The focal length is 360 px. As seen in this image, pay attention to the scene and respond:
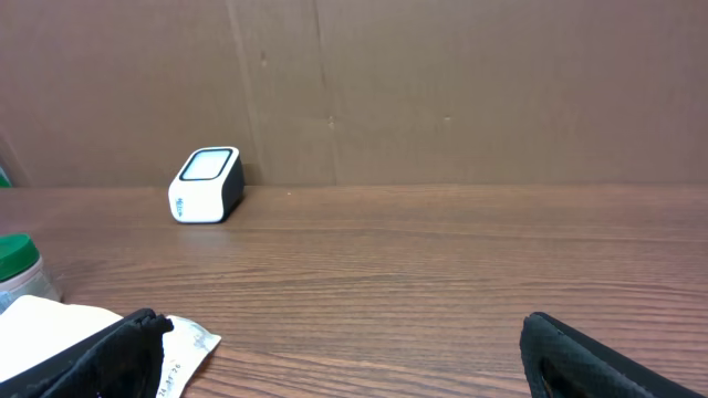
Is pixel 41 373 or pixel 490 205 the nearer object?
pixel 41 373

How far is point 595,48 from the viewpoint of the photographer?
1.619 feet

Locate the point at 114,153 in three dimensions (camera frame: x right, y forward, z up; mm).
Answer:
(-499, 752, 94)

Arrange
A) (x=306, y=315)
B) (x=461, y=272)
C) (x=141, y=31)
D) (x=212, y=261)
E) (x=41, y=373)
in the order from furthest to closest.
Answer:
(x=141, y=31) > (x=212, y=261) > (x=461, y=272) > (x=306, y=315) > (x=41, y=373)

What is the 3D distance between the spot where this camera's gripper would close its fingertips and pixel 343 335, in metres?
0.256

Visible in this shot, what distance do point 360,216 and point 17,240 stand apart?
1.333ft

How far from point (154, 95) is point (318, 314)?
55.1 cm

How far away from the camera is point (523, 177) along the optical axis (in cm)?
59.5

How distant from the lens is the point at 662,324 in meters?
0.310

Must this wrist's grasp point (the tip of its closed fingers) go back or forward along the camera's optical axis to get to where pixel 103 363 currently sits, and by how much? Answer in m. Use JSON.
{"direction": "back", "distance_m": 0.023}

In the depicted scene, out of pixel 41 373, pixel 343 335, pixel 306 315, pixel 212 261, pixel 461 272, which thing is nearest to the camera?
pixel 41 373

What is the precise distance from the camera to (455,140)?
1.936 feet

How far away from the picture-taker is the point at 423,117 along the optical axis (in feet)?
1.915

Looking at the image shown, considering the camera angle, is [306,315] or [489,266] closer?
[306,315]

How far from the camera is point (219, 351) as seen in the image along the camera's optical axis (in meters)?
0.328

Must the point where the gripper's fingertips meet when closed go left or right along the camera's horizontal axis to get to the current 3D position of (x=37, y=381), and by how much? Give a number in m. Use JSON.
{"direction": "left", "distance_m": 0.052}

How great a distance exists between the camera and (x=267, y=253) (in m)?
0.474

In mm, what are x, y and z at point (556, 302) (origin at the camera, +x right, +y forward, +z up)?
(200, 345, -102)

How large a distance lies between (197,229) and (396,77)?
1.282ft

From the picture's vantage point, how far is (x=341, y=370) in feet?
0.977

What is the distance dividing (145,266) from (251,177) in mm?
277

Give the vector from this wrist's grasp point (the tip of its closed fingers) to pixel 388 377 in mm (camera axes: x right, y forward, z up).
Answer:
(31, 193, -110)

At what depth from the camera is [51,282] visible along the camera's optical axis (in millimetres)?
405

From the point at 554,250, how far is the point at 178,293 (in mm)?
442

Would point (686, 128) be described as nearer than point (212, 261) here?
No

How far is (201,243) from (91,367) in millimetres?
472

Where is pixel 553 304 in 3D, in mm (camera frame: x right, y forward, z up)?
(195, 342, -103)
